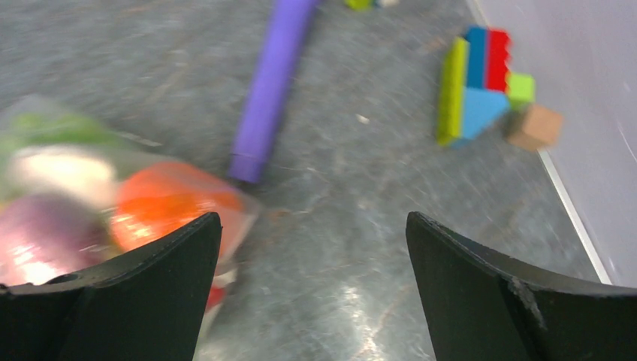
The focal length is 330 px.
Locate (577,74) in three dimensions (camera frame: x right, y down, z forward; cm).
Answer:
(23.0, -9.5, 28.4)

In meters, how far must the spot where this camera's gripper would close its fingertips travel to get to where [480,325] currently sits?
0.082

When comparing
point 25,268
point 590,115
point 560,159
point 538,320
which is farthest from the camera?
point 560,159

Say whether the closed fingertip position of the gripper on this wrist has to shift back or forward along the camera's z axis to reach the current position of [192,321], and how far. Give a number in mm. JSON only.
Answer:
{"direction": "back", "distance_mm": 35}

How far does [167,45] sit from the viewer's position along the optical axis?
13.10 inches

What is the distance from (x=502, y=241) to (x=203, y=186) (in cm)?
26.5

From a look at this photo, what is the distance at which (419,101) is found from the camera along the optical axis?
322 mm

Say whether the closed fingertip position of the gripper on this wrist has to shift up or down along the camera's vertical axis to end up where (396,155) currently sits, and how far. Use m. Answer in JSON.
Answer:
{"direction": "up", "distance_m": 0.042}

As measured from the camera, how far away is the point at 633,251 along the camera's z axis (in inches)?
11.29

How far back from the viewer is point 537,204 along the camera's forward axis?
11.97 inches

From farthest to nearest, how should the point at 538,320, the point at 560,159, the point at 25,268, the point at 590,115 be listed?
the point at 560,159, the point at 590,115, the point at 25,268, the point at 538,320

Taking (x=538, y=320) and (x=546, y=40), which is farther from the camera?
(x=546, y=40)

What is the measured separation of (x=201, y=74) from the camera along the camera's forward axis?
32.7 cm

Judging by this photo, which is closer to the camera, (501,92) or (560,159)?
(501,92)

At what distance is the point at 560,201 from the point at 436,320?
27.0 cm

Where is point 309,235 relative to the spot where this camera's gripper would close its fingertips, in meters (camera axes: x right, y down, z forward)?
(-0.006, 0.033, 0.149)

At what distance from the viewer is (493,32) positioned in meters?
0.300

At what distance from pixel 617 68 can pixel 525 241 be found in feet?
0.516

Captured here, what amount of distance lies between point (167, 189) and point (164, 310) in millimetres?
143

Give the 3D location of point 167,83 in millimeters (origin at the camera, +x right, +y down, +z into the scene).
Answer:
(-151, -99, 325)

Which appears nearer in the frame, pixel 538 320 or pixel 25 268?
pixel 538 320

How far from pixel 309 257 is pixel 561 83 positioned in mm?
285

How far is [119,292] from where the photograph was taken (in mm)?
73

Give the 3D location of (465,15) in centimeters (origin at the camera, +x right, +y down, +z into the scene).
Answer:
(15.7, -17.5, 34.0)

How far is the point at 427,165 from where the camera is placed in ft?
1.017

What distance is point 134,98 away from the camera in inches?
12.68

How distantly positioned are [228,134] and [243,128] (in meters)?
0.033
